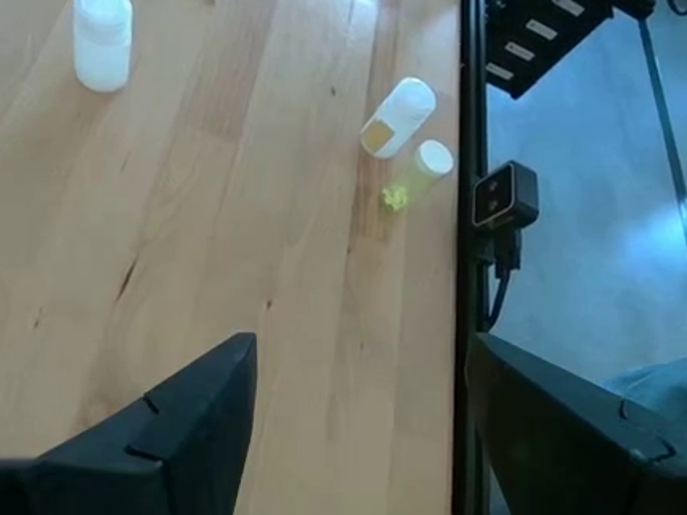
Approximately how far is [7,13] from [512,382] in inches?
15.70

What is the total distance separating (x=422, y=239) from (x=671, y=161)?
2.394 m

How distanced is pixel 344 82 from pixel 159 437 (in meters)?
0.420

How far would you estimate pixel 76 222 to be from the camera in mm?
302

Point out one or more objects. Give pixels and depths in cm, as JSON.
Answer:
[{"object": "yellow-filled bottle", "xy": [419, 174], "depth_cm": 36.7}, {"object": "small whitish bottle", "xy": [103, 37], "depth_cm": 30.3}]

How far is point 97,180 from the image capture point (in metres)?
0.318

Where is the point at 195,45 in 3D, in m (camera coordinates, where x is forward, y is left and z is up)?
(0.393, 0.114, 0.161)

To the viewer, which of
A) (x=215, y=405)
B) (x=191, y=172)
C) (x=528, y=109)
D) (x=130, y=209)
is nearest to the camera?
(x=215, y=405)

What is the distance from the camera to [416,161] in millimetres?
364

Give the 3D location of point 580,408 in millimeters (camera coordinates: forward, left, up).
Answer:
(71, -32, -20)

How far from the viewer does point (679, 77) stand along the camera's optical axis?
2.708m

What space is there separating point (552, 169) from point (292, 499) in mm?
1876

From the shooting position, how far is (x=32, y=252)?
28.5cm

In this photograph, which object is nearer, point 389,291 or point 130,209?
point 130,209

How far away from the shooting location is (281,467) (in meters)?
0.300

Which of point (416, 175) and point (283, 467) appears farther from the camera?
point (416, 175)

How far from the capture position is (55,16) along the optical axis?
34.9cm

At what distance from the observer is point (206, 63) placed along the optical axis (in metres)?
0.390
